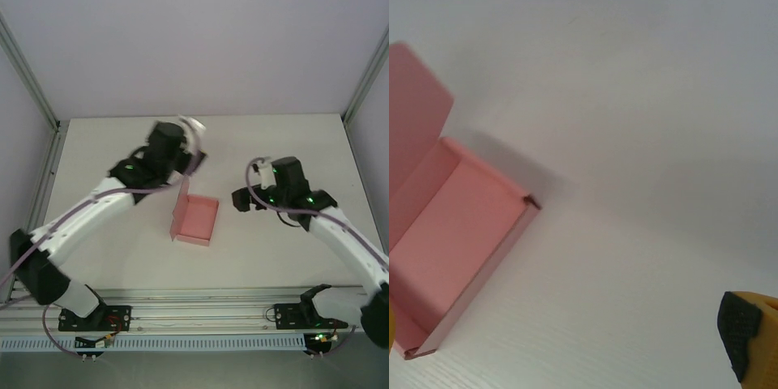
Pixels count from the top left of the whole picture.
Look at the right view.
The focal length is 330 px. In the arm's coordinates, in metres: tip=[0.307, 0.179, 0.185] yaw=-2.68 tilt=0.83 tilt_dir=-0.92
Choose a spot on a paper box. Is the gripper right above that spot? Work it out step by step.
Paper box: at (448, 249)
Spot straight below the gripper: (602, 310)
Offset right in the picture ≈ -0.137 m
Offset up in the picture ≈ 0.052 m
Picture right, in the arm's axes = (cos(yaw), sin(yaw)) = (cos(-2.68), sin(-2.68)) = (-0.895, -0.445)
Picture up, in the arm's axes = (-sin(yaw), cos(yaw)) = (0.445, -0.895)
Move = offset right × picture right + offset up × picture up = -0.137 × (-0.895, -0.445) + 0.052 × (0.445, -0.895) = (0.146, 0.014) m
Goal = tip + move = (0.307, 0.179) + (0.146, 0.014) = (0.453, 0.193) m
Length of the move = √(0.146² + 0.014²) = 0.147 m
Lined up (within 0.02 m)? 0.147 ≥ 0.02, so no
